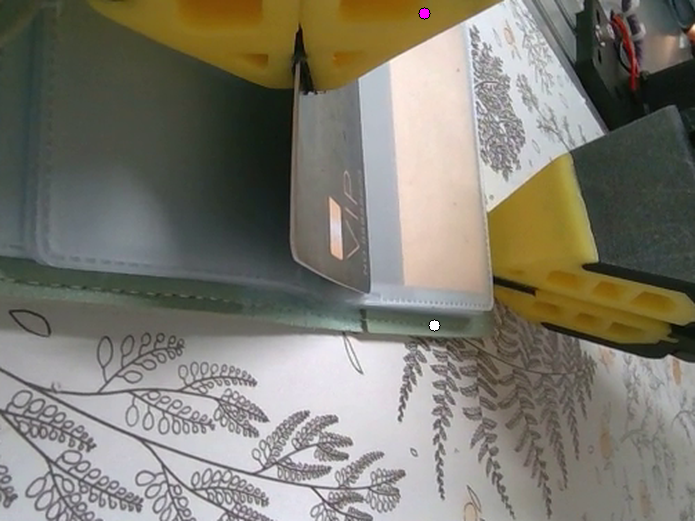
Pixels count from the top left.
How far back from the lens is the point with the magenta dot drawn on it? I'd estimate 0.07 m.
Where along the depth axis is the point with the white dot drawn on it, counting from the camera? It's about 0.16 m away.
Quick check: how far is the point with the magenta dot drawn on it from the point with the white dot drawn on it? Best guess: 0.11 m.
